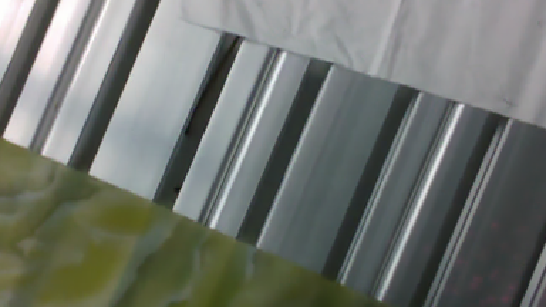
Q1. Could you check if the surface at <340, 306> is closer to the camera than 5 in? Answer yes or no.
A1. No.

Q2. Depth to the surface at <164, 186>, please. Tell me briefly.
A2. Relative to the camera, the surface at <164, 186> sits at a depth of 10.9 in.

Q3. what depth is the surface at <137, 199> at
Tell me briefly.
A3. The surface at <137, 199> is at a depth of 10.8 in.

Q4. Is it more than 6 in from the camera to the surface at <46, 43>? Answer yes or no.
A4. Yes.

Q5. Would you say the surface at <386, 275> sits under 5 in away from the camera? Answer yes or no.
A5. No.

